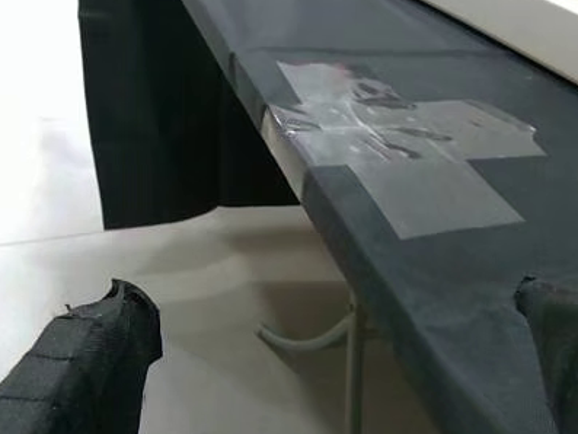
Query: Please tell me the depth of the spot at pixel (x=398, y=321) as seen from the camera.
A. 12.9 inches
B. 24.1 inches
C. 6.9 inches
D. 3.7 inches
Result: C
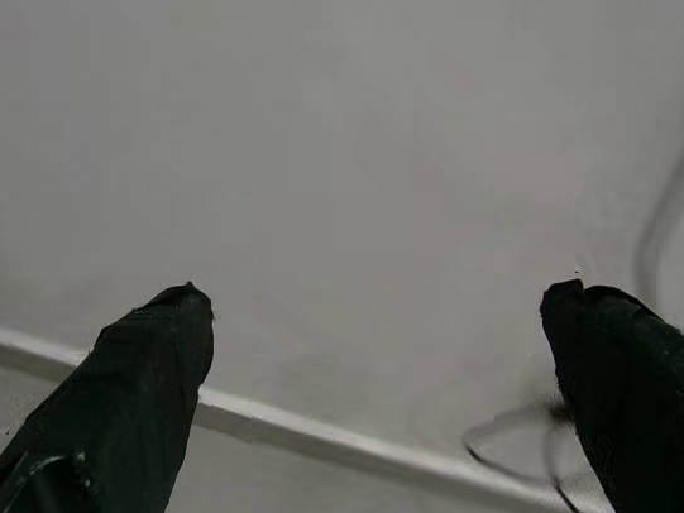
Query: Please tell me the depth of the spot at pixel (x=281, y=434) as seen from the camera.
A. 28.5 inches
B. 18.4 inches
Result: A
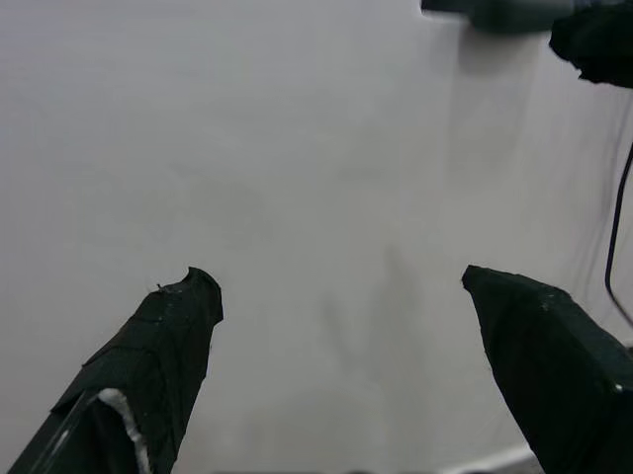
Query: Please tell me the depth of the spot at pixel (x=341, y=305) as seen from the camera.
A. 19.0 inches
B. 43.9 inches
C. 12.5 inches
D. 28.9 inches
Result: A
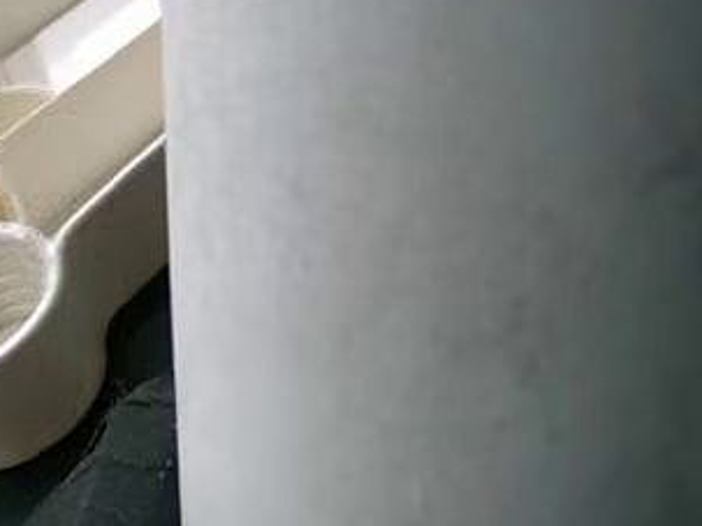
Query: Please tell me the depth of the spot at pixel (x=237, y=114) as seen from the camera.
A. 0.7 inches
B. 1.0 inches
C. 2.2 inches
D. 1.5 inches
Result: C
